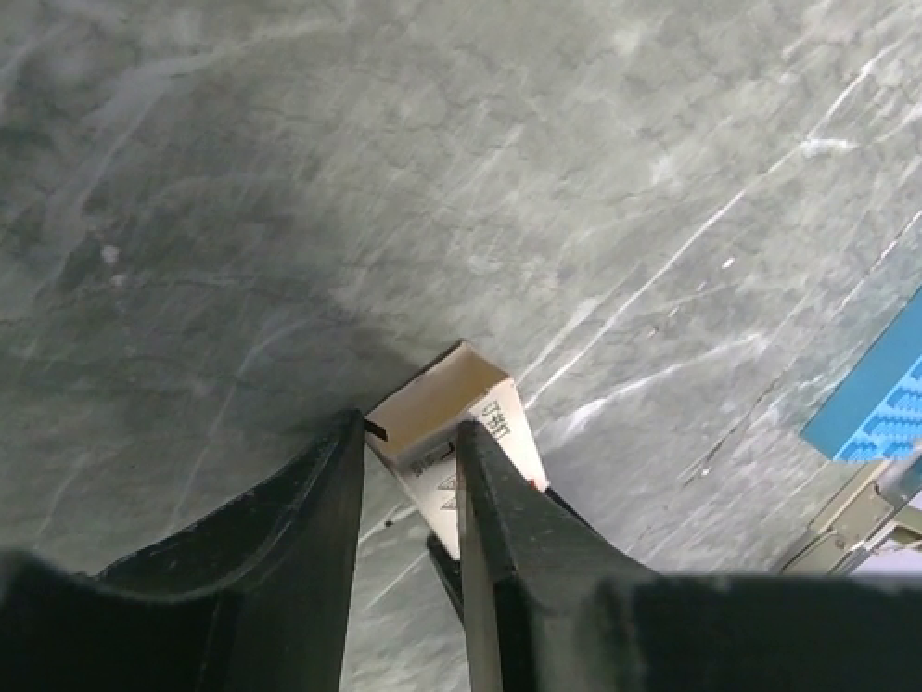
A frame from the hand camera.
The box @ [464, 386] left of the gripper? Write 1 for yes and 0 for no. 0
